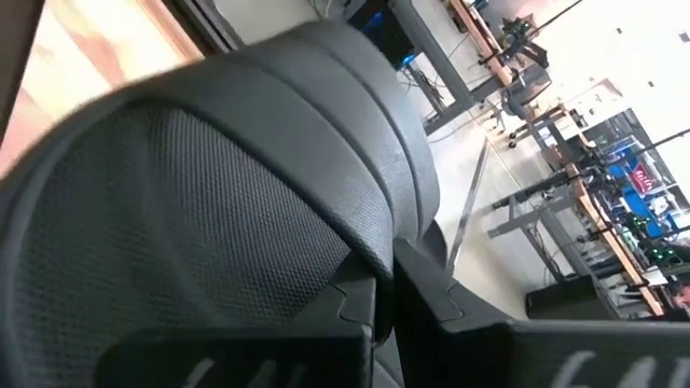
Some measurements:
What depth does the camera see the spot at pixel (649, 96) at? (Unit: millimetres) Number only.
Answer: 3513
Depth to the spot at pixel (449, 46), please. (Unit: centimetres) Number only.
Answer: 283.8
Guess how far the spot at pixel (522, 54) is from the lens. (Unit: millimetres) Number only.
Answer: 2902
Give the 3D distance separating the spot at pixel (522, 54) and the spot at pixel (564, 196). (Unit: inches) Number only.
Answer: 51.5
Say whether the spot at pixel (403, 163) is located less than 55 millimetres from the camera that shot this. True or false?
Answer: false
